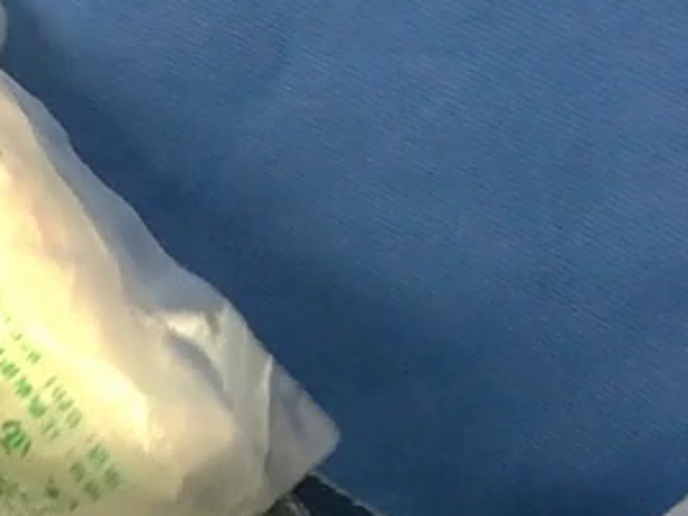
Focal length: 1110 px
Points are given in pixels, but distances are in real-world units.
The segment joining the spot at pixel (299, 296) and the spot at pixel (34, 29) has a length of 5.0 centimetres.
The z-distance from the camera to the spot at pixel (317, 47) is 14.2 centimetres.
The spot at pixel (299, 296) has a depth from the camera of 15.0 centimetres.
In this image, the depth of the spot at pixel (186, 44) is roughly 14.4 centimetres.
